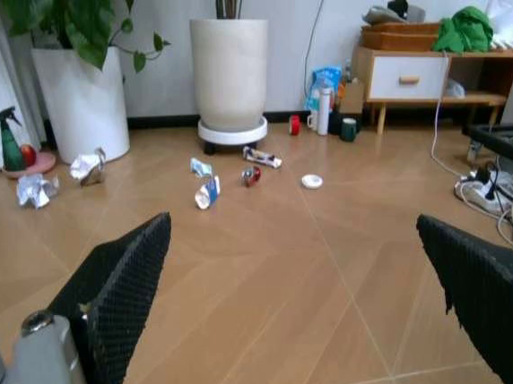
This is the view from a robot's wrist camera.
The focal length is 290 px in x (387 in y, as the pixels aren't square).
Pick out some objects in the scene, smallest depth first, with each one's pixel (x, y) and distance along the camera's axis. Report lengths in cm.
1. crumpled paper: [34, 189]; 111.0 cm
2. white power strip: [475, 192]; 118.2 cm
3. crumpled paper: [88, 168]; 123.8 cm
4. red can: [250, 175]; 126.5 cm
5. white round lid: [311, 181]; 129.4 cm
6. white plant pot: [85, 105]; 135.1 cm
7. white plant pot: [230, 56]; 135.9 cm
8. crumpled paper: [201, 169]; 136.0 cm
9. red apple: [30, 155]; 139.0 cm
10. brown basket: [397, 37]; 166.9 cm
11. dark green mug: [349, 126]; 172.4 cm
12. green cloth: [470, 29]; 174.4 cm
13. white bottle: [323, 116]; 180.4 cm

